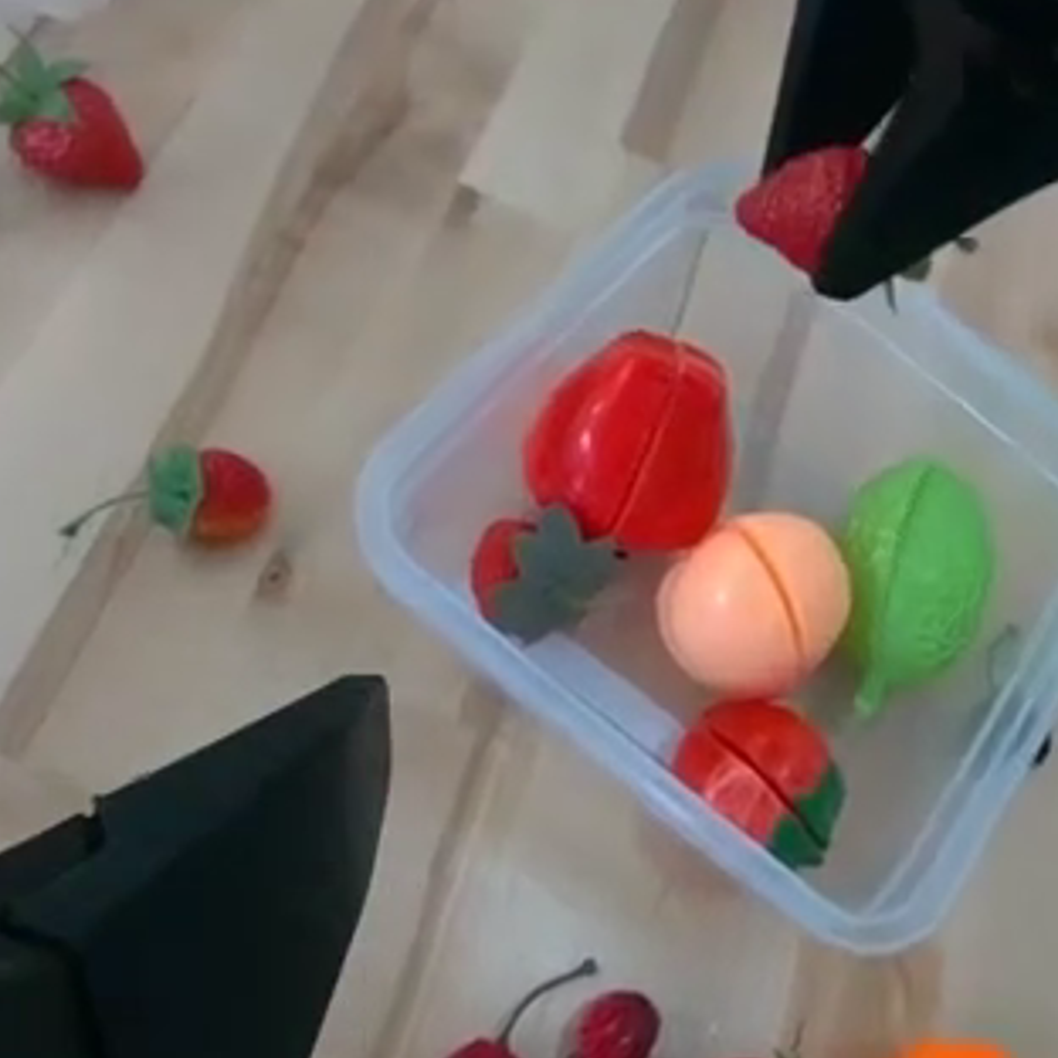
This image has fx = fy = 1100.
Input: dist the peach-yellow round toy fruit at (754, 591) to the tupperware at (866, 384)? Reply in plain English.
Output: The straight-line distance between the peach-yellow round toy fruit at (754, 591) and the tupperware at (866, 384) is 13 cm.
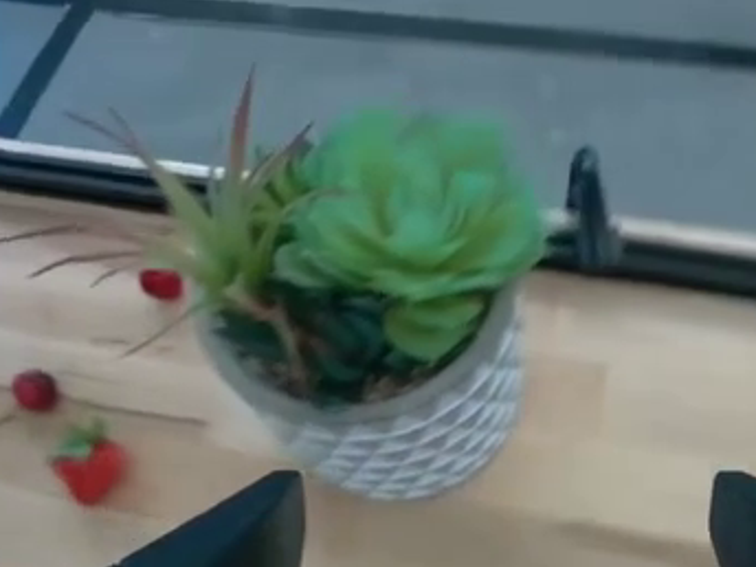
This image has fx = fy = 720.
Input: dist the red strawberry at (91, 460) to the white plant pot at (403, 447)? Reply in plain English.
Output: The straight-line distance between the red strawberry at (91, 460) and the white plant pot at (403, 447) is 18 cm.
